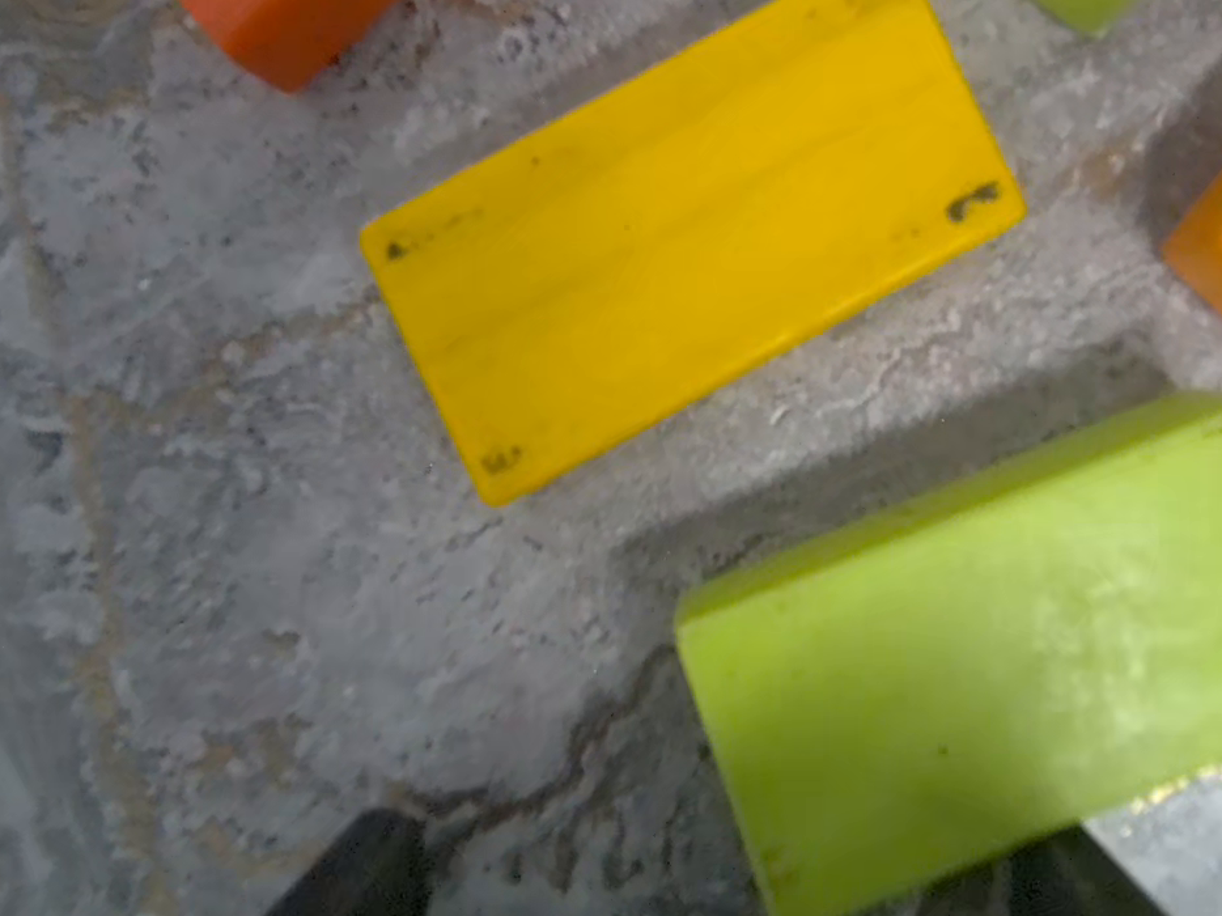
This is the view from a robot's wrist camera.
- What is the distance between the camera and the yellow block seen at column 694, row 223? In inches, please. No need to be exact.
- About 3 in
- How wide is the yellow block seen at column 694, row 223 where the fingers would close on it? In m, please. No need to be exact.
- About 0.03 m
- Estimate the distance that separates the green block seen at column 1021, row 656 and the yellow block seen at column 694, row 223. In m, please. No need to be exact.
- About 0.05 m
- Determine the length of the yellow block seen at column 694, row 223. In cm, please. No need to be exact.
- About 6 cm
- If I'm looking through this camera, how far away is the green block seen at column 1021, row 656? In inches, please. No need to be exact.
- About 3 in
